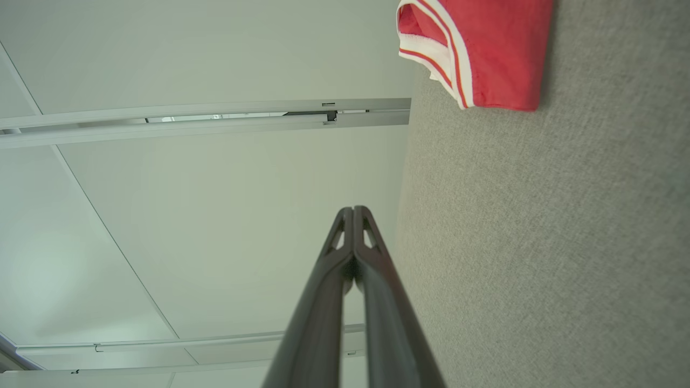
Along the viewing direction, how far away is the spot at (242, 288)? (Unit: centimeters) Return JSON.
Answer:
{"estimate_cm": 104.1}
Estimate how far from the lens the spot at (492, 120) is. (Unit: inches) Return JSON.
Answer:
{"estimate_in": 7.8}
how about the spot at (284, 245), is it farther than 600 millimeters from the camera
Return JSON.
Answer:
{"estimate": true}
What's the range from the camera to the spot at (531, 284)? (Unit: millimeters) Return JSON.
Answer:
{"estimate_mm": 167}
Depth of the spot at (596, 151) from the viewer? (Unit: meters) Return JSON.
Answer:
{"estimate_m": 0.124}
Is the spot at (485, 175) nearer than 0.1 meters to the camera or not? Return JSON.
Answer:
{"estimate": false}
